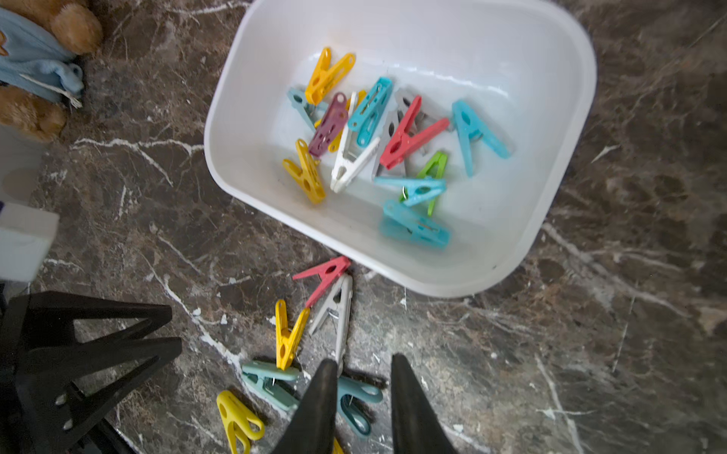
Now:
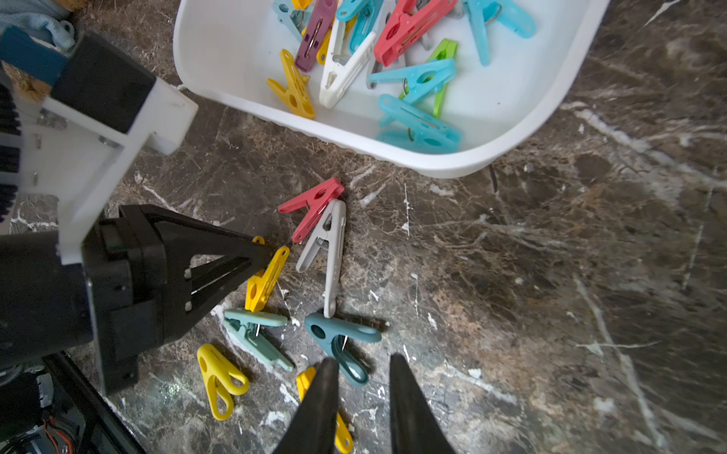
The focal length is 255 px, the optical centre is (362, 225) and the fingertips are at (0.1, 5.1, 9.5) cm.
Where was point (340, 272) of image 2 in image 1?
[347, 336]
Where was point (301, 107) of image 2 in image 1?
[314, 191]
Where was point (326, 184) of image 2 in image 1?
[336, 261]
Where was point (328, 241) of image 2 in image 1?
[338, 312]
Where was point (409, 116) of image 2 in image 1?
[407, 219]
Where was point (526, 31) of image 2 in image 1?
[503, 153]
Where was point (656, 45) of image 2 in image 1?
[598, 180]
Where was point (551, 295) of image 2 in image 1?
[518, 369]
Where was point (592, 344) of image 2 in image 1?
[548, 409]
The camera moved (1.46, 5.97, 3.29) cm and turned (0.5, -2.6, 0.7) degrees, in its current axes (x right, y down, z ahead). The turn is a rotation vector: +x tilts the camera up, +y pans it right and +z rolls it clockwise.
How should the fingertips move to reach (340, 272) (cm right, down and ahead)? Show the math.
Same point in image 1: (347, 336)
Lens distortion: small, but non-square pixels can throw off triangulation
Estimated depth ≈ 19.2 cm
Right of the camera ≈ -1.6 cm
Down from the camera ≈ 3.3 cm
From the fingertips = (right, down, depth) - fingertips = (-1.6, 3.3, 19.2) - (0.1, 5.1, 9.5) = (-1.7, -1.8, 9.7) cm
Would the fingertips close on that exact spot? no
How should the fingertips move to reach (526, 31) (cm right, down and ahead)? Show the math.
Same point in image 1: (503, 153)
Lens distortion: small
Without the rotation = (503, 153) rotated by (-0.5, 2.6, -0.7) degrees = (517, 152)
Shift in y = 152 - 31 = 121 px
Pixels from centre = 152 - 225 = -73 px
Depth = (focal length × move down - pixels from centre × move ahead) / shift = (255 × 5.97 - (-73) × 3.29) / 121 = (1522.35 - (-240.17)) / 121 = 1762.52 / 121 = 14.6 cm
Right of the camera ≈ 9.5 cm
Down from the camera ≈ -10.4 cm
From the fingertips = (right, down, depth) - fingertips = (9.5, -10.4, 14.6) - (0.1, 5.1, 9.5) = (9.4, -15.5, 5.1) cm
Would the fingertips close on that exact spot? no
